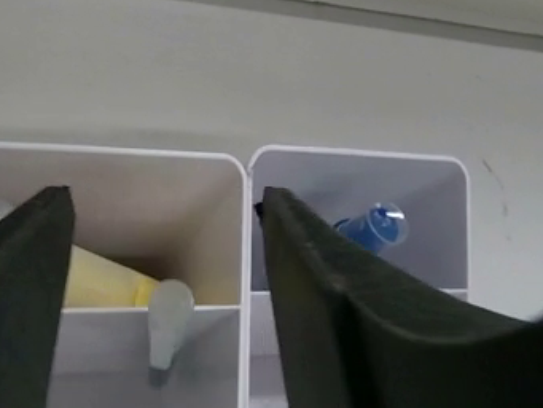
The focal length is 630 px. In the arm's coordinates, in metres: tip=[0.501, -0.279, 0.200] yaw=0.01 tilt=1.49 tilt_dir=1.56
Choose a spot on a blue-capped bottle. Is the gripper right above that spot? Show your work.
Blue-capped bottle: at (379, 230)
Going straight down, the gripper lands at: (105, 309)
Error right in the image ≈ 0.091 m
Error up in the image ≈ 0.027 m
Image right, in the arm's axes = (cos(yaw), sin(yaw)) = (cos(0.01), sin(0.01)) = (1.000, 0.010)
Image up, in the arm's axes = (-sin(yaw), cos(yaw)) = (-0.010, 1.000)
Move = error right × image right + error up × image up = 0.091 × (1.000, 0.010) + 0.027 × (-0.010, 1.000) = (0.091, 0.028) m
Goal = tip + move = (0.501, -0.279) + (0.091, 0.028) = (0.592, -0.251) m
Distance to move = √(0.091² + 0.028²) = 0.095 m
Lined up (within 0.02 m)? 0.095 ≥ 0.02, so no
